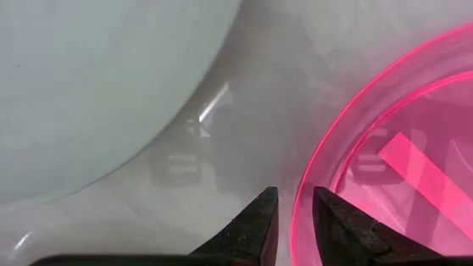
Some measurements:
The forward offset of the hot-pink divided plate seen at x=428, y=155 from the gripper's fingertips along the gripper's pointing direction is 0.019 m.
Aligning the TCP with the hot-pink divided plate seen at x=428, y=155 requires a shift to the right.
